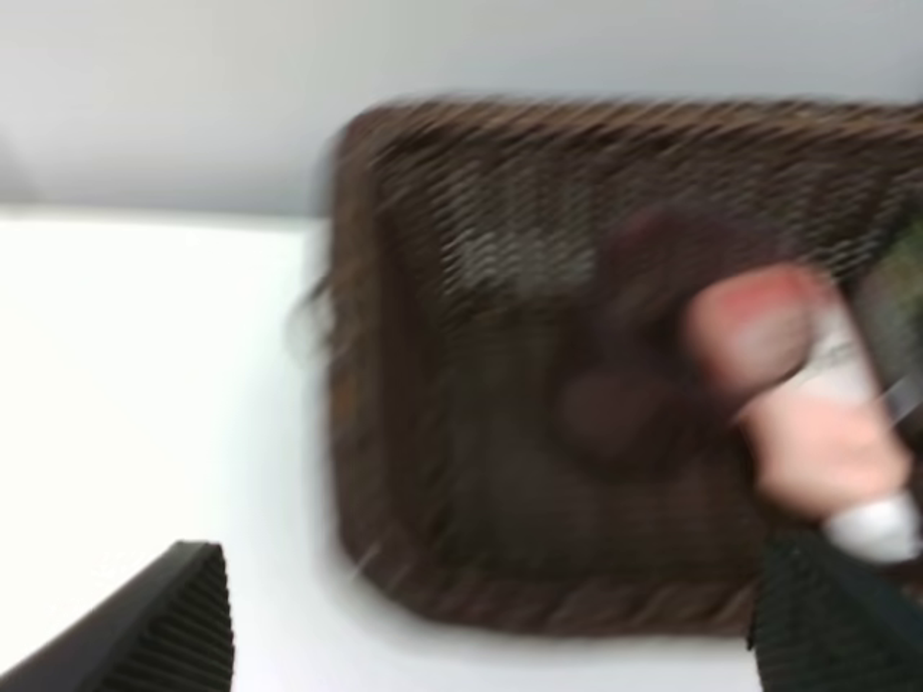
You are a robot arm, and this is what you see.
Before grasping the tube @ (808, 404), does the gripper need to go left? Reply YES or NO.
NO
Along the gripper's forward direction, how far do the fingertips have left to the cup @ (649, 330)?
Approx. 24 centimeters.
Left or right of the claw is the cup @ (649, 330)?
Hmm, right.
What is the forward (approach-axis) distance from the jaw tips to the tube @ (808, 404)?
The tube @ (808, 404): 19 centimeters.
